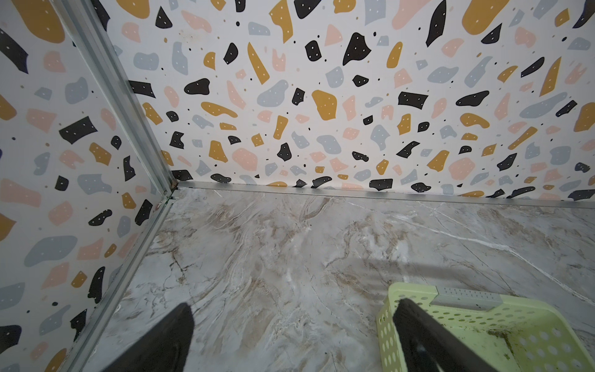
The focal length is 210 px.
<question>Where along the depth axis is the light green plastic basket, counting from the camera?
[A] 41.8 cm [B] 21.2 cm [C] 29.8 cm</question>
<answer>[C] 29.8 cm</answer>
